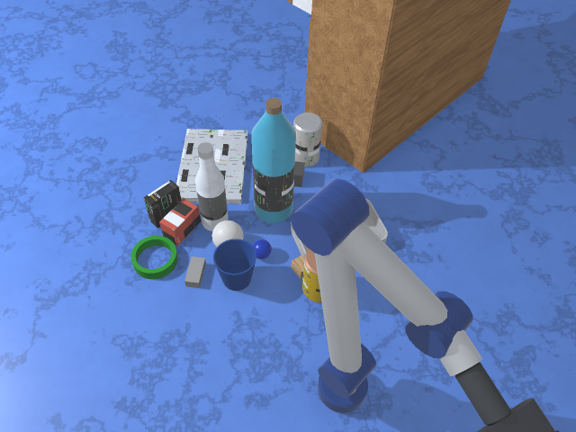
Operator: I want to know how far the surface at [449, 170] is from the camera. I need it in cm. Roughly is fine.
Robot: 137 cm.
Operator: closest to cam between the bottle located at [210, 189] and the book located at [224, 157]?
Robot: The bottle.
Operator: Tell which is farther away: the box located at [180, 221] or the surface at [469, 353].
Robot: The box located at [180, 221].
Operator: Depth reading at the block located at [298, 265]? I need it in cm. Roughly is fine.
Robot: 117 cm.
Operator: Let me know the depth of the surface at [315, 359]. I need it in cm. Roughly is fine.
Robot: 107 cm.
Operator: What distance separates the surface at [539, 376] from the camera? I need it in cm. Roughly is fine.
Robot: 106 cm.
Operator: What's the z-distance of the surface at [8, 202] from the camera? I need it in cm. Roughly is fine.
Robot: 129 cm.
